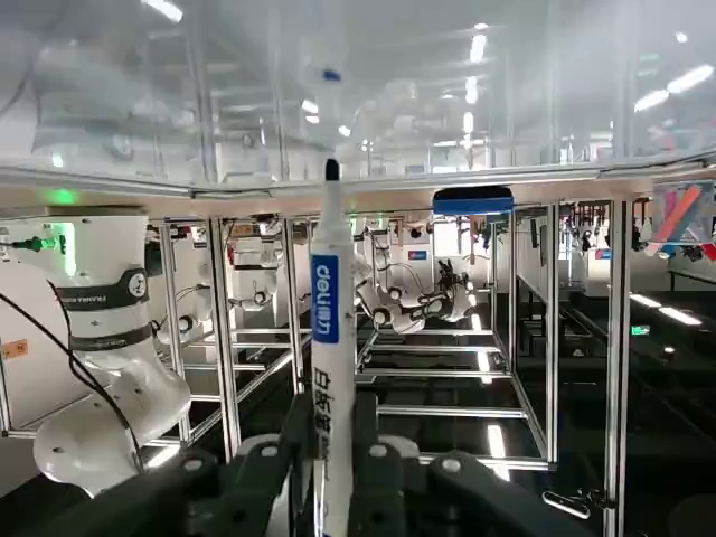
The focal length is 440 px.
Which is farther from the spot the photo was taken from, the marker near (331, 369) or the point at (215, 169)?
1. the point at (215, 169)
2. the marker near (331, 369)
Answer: 1
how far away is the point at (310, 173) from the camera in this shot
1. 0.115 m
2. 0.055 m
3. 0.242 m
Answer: 3
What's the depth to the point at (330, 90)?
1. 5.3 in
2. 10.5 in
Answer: 1
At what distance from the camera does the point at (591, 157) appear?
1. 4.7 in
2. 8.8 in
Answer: 2
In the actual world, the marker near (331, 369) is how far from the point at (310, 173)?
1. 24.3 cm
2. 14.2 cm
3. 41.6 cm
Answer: 2
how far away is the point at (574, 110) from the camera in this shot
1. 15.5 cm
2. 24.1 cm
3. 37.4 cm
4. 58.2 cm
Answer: 1
